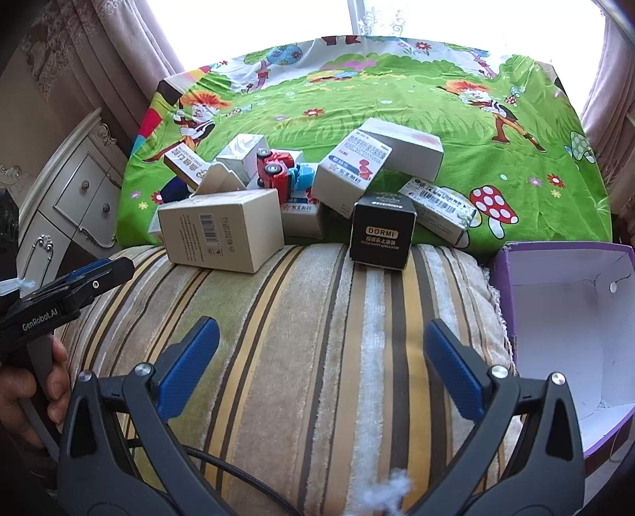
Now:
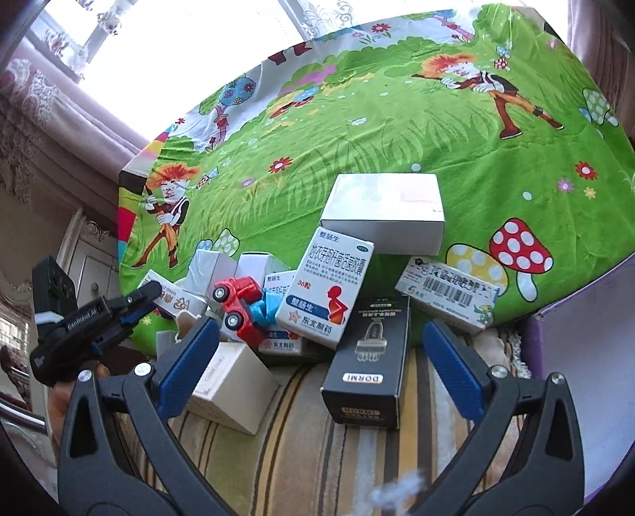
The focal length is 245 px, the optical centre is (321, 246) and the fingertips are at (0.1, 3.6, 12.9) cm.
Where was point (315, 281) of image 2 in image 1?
[351, 153]
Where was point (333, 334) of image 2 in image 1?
[361, 184]
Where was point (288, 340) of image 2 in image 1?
[307, 204]
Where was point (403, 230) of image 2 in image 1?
[413, 151]
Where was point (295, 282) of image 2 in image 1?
[336, 150]
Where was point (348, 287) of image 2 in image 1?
[373, 163]
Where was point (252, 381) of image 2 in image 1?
[270, 222]
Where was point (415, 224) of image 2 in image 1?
[424, 149]
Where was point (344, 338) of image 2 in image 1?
[366, 192]
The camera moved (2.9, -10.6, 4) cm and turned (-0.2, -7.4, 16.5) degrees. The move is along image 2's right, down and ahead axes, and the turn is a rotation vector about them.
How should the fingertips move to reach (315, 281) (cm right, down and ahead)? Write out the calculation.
Match in image 1: (351, 153)
Lens distortion: small
Without the rotation = (351, 153) rotated by (0.2, 7.4, -16.5) degrees = (355, 141)
Shift in y = 141 - 281 = -140 px
Pixels from centre = 141 - 246 = -105 px
Depth = (focal length * move down - pixels from centre * move ahead) / shift = (245 * (-10.6) - (-105) * 4) / (-140) = (-2597 - (-420)) / (-140) = -2177 / (-140) = 15.6 cm
Right of the camera = (x - centre x) * depth / focal length = (315 - 321) * 15.6 / 245 = -0.4 cm
Down from the camera = (y - centre y) * depth / focal length = (281 - 246) * 15.6 / 245 = 2.2 cm
Offset = (right, down, depth) - fingertips = (-0.4, 2.2, 15.6) - (0.1, 3.6, 12.9) = (-0.5, -1.4, 2.7) cm
Would closing now pinch that exact spot? no
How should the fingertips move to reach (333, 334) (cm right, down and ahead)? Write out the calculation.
Match in image 1: (361, 184)
Lens distortion: small
Without the rotation = (361, 184) rotated by (0.2, 7.4, -16.5) degrees = (374, 168)
Shift in y = 168 - 334 = -166 px
Pixels from centre = 168 - 246 = -78 px
Depth = (focal length * move down - pixels from centre * move ahead) / shift = (245 * (-10.6) - (-78) * 4) / (-166) = (-2597 - (-312)) / (-166) = -2285 / (-166) = 13.8 cm
Right of the camera ~ 0.7 cm
Down from the camera ~ 5.2 cm
Offset = (right, down, depth) - fingertips = (0.7, 5.2, 13.8) - (0.1, 3.6, 12.9) = (0.6, 1.6, 0.9) cm
Would closing now pinch that exact spot? maybe
